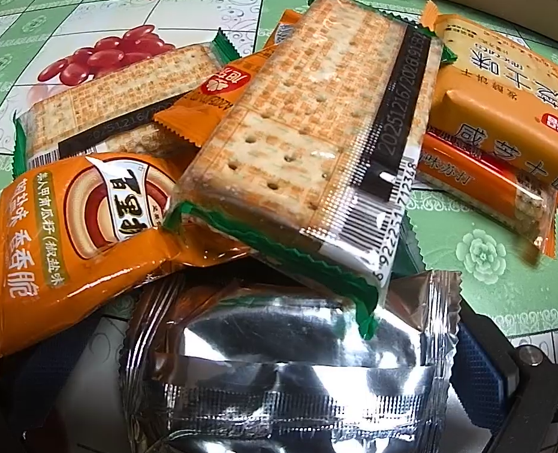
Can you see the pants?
No.
Find the silver foil packet. Give the pixel, then the depth in m. Answer 'none' if you can't see it.
(287, 394), 0.08 m
Is it more than 0.24 m from the camera to the orange biscuit pack located at (515, 112)? Answer 'none' if you can't see it.
No.
Give me the depth of the point at (334, 123). Reply in plain English.
About 0.08 m from the camera.
